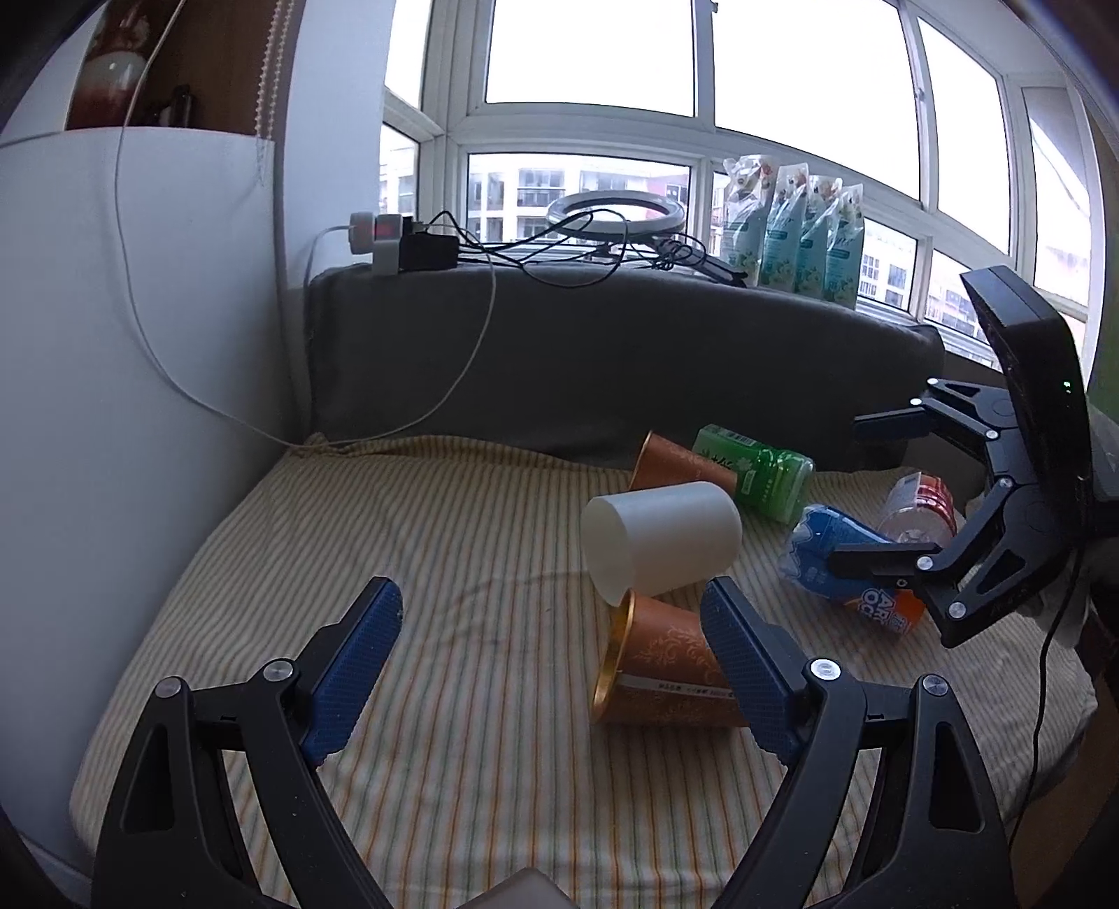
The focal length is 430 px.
<question>If the orange cup at (658, 677) were moved to exactly where the white cup at (647, 541) is, would it look smaller in the photo?
a) yes
b) no</question>
<answer>a</answer>
<question>If a grayscale depth render shows close things white and distant things black, which would be whiter, the orange cup at (658, 677) or the white cup at (647, 541)?
a) the orange cup
b) the white cup</question>
<answer>a</answer>
